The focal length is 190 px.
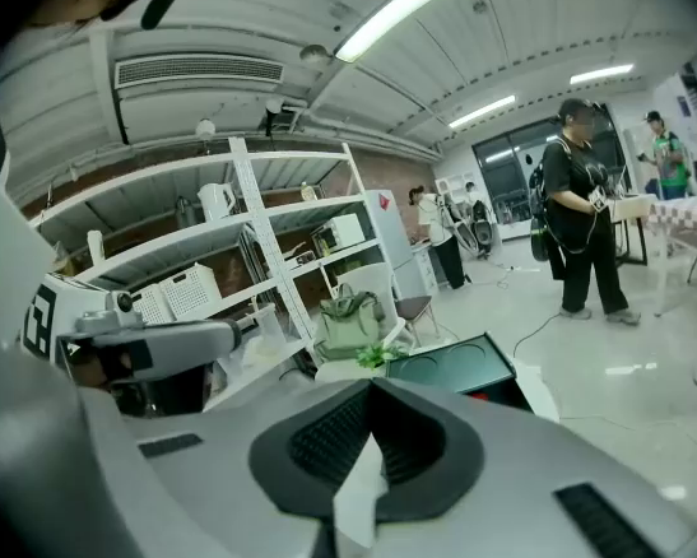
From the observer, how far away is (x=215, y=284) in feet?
3.73

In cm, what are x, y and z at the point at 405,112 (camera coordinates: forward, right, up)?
(242.4, 84.1, 266.3)

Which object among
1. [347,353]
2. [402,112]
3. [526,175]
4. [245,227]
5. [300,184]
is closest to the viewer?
[347,353]

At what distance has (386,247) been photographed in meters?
1.82

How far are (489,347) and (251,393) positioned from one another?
176.0 centimetres

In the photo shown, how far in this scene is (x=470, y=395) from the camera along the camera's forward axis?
0.860ft

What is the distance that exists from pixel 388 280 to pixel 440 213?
1.74m

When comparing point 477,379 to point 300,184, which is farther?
point 300,184

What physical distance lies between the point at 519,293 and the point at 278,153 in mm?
2548

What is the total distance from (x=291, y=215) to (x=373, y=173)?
6.373ft

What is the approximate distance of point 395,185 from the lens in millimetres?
3052

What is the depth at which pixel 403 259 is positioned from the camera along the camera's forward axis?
1987 millimetres

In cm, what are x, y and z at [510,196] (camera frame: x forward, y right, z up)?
(307.2, 336.8, 178.2)

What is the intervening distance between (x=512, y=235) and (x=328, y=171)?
3.94 meters

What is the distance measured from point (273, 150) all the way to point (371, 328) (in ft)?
6.73

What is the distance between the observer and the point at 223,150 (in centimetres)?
149.6

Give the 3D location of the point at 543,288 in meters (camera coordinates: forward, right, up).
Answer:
(1.407, 1.991, -0.091)

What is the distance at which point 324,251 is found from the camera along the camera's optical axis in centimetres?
150.9

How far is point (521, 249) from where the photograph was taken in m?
2.65

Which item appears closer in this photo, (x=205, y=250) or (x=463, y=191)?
(x=205, y=250)

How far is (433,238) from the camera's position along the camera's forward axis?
91.69 inches

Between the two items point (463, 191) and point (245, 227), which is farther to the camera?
point (463, 191)

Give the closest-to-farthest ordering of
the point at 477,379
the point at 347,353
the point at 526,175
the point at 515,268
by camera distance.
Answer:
the point at 477,379
the point at 347,353
the point at 515,268
the point at 526,175
